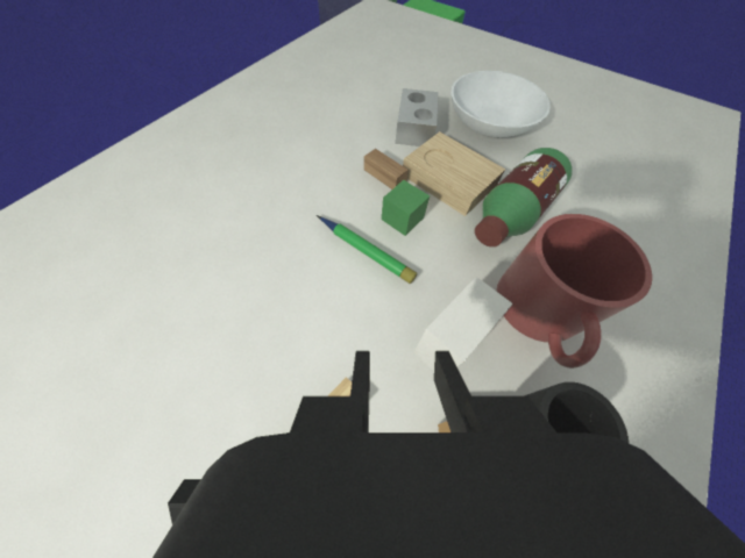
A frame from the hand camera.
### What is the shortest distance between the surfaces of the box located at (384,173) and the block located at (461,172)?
Approx. 0.8 cm

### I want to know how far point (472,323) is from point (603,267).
Approx. 14.5 cm

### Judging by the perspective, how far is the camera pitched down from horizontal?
Approx. 61°

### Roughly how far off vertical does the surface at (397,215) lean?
Approx. 1°

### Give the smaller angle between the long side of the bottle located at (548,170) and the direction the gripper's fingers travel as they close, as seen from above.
Approx. 48°

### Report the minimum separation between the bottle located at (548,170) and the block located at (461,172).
Approx. 0.8 cm

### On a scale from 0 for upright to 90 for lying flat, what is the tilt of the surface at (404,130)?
Approx. 0°

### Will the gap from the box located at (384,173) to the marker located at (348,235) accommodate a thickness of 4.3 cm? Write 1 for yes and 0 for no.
1

